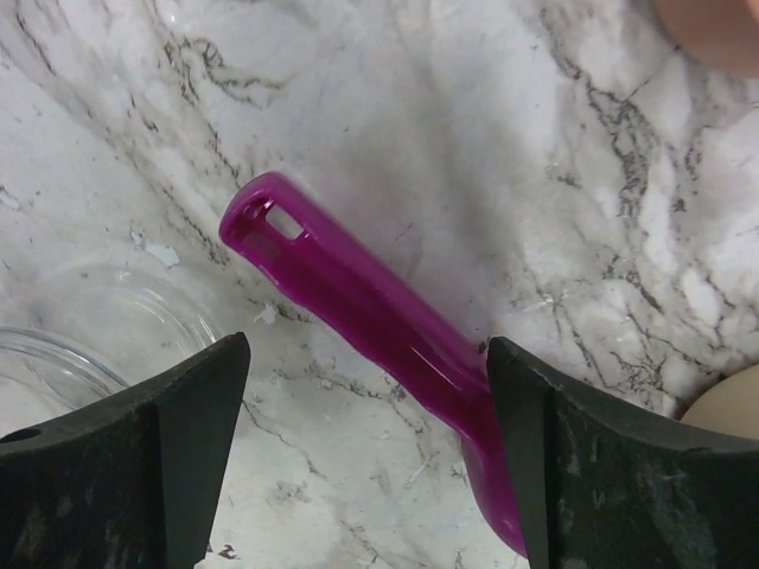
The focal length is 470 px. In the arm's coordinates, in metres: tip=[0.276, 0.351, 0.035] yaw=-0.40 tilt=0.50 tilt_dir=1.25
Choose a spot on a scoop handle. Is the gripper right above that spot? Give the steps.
Scoop handle: pixel (357, 301)
Spot straight below the gripper: (364, 348)
Error right in the image ≈ 0.000 m
Error up in the image ≈ 0.021 m
Image right, in the arm's axes = (cos(yaw), sin(yaw)) = (cos(-0.40), sin(-0.40)) = (0.921, -0.389)
Image up, in the arm's axes = (-sin(yaw), cos(yaw)) = (0.389, 0.921)
Move = error right · image right + error up · image up = 0.000 · (0.921, -0.389) + 0.021 · (0.389, 0.921) = (0.008, 0.019) m
Goal = tip + move = (0.276, 0.351) + (0.008, 0.019) = (0.284, 0.370) m
Length of the move = √(0.008² + 0.019²) = 0.021 m
Lined up (within 0.02 m)? 0.021 ≥ 0.02, so no
